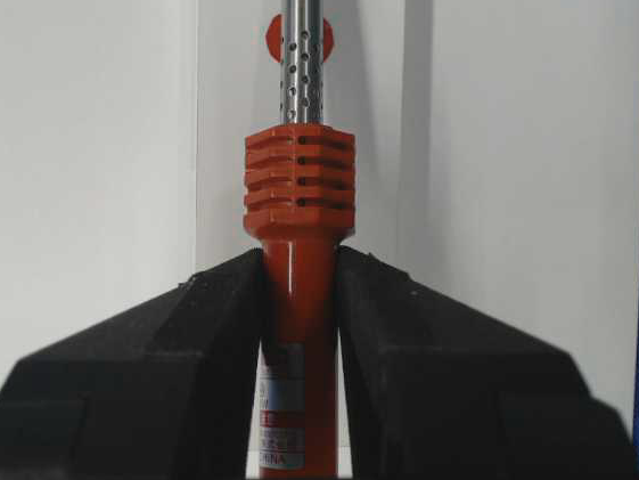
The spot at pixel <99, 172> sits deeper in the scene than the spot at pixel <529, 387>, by 125 mm.
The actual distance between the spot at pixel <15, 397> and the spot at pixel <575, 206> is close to 183 mm.
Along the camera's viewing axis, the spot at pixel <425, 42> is 212 mm out.
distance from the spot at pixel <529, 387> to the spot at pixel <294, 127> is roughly 86 mm
